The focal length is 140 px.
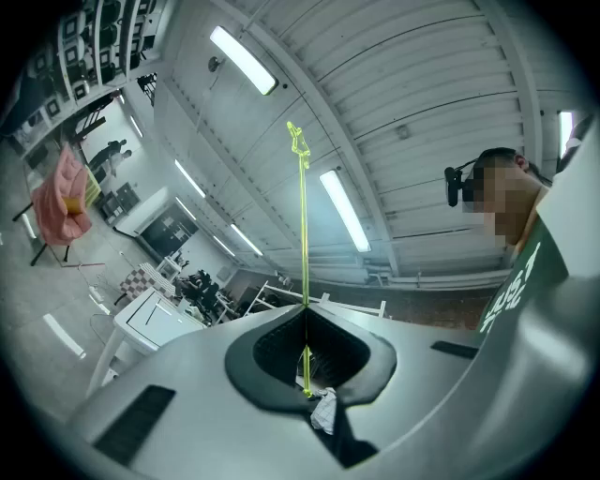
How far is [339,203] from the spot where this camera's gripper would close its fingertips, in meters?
1.59

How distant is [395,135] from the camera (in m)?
1.09

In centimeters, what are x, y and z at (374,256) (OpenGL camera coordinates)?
(134.8, -36.0, -243.4)

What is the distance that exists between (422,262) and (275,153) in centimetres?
295.5

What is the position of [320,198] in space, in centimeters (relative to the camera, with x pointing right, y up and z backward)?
(29.0, 60.1, -214.3)

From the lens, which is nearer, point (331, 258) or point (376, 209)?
point (376, 209)

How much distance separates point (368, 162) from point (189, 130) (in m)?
3.62

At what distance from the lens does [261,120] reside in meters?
1.58

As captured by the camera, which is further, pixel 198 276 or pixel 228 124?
pixel 198 276

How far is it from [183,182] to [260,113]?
4.57m

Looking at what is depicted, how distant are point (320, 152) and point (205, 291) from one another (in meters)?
5.07

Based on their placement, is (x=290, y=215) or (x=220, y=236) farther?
(x=220, y=236)

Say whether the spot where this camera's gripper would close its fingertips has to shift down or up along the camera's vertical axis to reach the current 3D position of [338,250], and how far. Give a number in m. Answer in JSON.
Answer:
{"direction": "down", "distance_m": 0.229}

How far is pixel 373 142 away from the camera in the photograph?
1.25 m

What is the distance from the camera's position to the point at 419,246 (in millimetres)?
1793

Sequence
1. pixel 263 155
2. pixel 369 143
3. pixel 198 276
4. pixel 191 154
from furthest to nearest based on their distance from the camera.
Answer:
pixel 198 276
pixel 191 154
pixel 263 155
pixel 369 143

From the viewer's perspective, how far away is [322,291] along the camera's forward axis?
10.933ft

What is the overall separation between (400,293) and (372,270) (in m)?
0.69

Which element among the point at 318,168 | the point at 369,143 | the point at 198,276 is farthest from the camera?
the point at 198,276

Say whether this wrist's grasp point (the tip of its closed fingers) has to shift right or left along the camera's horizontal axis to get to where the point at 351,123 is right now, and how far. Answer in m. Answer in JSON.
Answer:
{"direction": "right", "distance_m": 0.512}

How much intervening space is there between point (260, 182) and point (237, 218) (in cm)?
195.1

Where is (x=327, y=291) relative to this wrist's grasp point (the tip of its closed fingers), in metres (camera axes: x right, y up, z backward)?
(0.616, -1.240, -3.114)

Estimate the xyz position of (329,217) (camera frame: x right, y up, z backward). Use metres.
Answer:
(0.468, 0.334, -2.323)

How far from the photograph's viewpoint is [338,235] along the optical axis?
8.295 ft

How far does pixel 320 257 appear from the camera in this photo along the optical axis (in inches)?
119.06

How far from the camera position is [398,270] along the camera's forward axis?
2208mm

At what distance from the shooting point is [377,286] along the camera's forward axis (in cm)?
247.7
